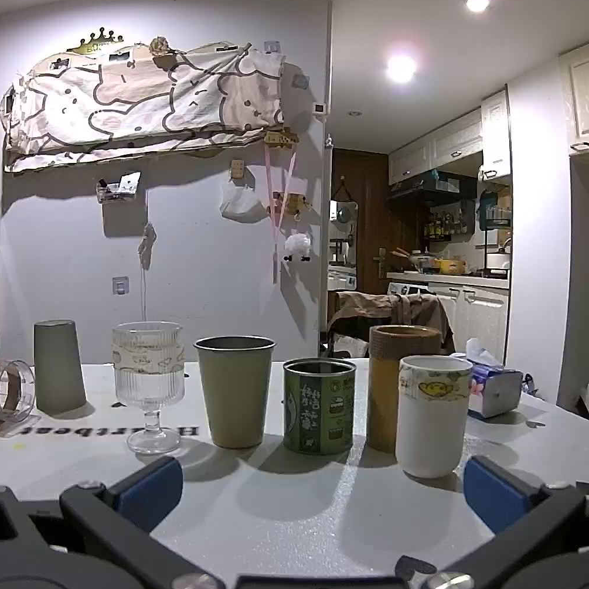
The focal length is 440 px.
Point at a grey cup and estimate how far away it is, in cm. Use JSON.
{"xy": [234, 364], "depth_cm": 39.3}
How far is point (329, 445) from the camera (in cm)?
41.2
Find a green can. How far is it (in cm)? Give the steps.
Location: (318, 385)
Endpoints: (284, 405), (353, 407)
Size in the image = sqrt((353 - 284)**2 + (407 - 405)**2) = 69 px
Real size ~ 6.5 cm
Distance = focal length * real size / size in the image = 440 * 6.5 / 69 = 41.4 cm
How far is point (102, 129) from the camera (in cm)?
110.2
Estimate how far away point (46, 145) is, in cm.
105.5
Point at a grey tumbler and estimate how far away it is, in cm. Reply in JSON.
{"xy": [58, 371], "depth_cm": 48.2}
